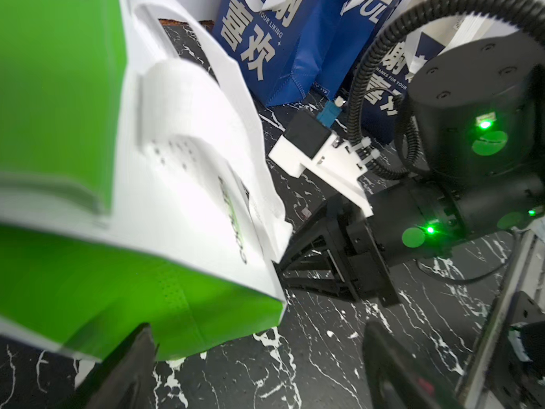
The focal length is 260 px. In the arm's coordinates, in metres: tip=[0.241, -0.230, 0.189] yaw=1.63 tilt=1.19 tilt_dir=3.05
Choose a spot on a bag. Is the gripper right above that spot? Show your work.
Bag: pixel (275, 34)
Where the gripper would land: (189, 384)
Gap right in the image ≈ 0.045 m
Gap up in the image ≈ 0.405 m
Image right, in the arm's axes = (cos(yaw), sin(yaw)) = (cos(1.63), sin(1.63)) = (-0.059, 0.998)
Image up, in the arm's axes = (-sin(yaw), cos(yaw)) = (-0.998, -0.059)
Move = gap right * image right + gap up * image up = 0.045 * (-0.059, 0.998) + 0.405 * (-0.998, -0.059) = (-0.407, 0.021) m
Goal = tip + move = (0.241, -0.230) + (-0.407, 0.021) = (-0.166, -0.209) m
Length of the move = sqrt((-0.407)^2 + 0.021^2) = 0.408 m
Lined up (within 0.02 m)? 0.408 >= 0.02, so no
